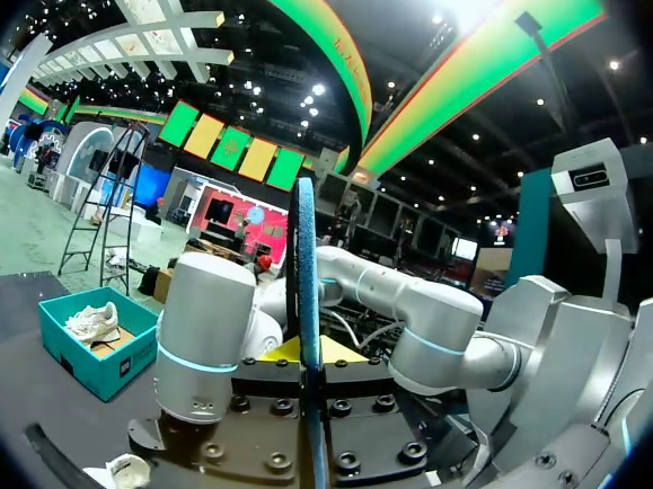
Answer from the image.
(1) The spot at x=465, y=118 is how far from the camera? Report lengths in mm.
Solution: 4111 millimeters
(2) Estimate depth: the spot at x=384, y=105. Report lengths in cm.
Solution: 478.8 centimeters
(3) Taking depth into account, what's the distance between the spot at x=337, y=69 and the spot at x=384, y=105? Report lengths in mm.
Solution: 1822 millimeters
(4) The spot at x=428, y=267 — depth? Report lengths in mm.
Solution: 2645 millimeters
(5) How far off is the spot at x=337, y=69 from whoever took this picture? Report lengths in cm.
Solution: 337.4 centimeters
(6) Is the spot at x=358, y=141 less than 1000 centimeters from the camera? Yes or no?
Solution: Yes
